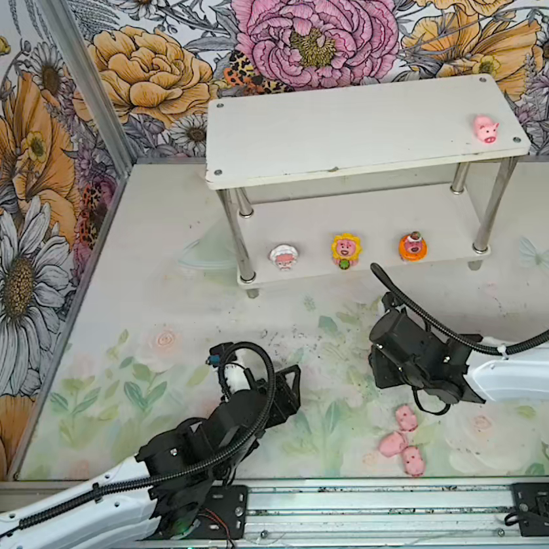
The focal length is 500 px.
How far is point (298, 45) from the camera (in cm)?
103.1
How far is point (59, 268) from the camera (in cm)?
97.7
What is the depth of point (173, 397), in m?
0.863
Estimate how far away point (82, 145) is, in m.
1.060
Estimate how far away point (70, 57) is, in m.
0.996
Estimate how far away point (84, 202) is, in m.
1.070
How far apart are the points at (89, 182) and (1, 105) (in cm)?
30.6
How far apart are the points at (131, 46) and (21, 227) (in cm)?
41.7
